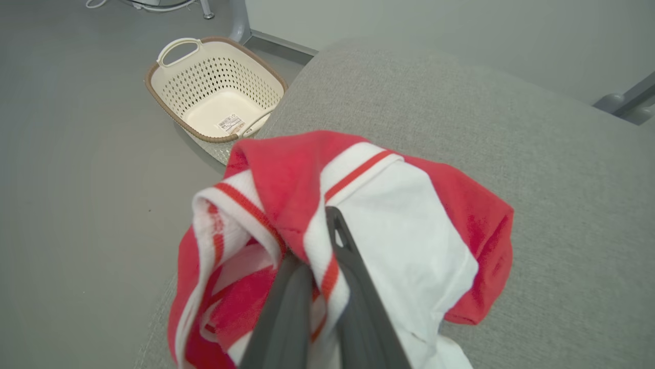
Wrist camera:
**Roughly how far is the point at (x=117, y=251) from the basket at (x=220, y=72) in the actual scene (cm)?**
50.2

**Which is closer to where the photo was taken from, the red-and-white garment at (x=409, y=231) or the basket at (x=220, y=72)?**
red-and-white garment

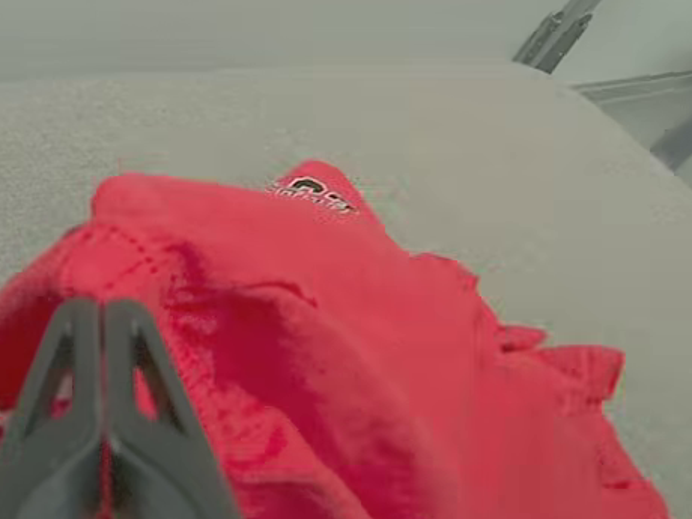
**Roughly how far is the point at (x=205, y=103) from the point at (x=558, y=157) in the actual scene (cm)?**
27.3

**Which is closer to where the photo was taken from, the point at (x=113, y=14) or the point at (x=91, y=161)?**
point at (x=91, y=161)

